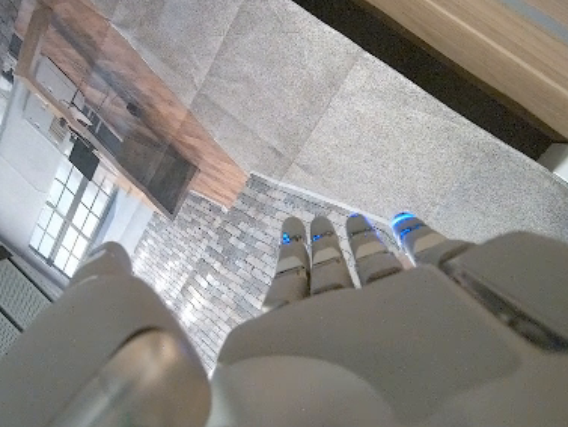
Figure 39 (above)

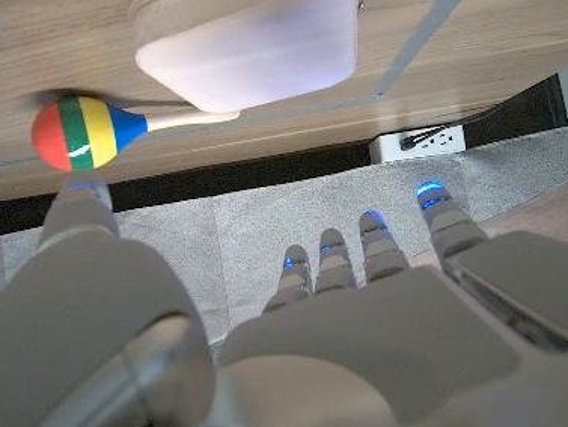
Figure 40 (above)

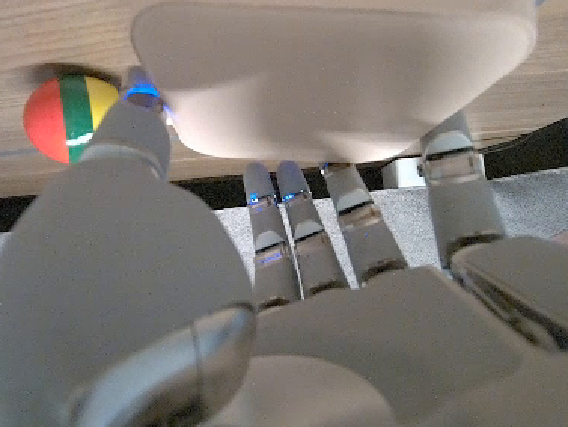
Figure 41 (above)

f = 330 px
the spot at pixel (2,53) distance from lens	7.2 inches
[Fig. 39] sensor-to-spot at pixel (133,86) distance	24.7 inches
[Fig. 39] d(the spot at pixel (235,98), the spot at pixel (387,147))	10.6 inches
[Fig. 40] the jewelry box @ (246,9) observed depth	4.9 inches
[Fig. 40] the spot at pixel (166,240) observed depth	23.9 inches
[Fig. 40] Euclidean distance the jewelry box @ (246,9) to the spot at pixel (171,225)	20.9 inches
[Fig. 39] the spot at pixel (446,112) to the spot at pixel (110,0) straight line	24.7 inches
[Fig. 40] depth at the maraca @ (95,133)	9.8 inches
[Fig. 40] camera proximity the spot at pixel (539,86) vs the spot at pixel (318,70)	the spot at pixel (318,70)
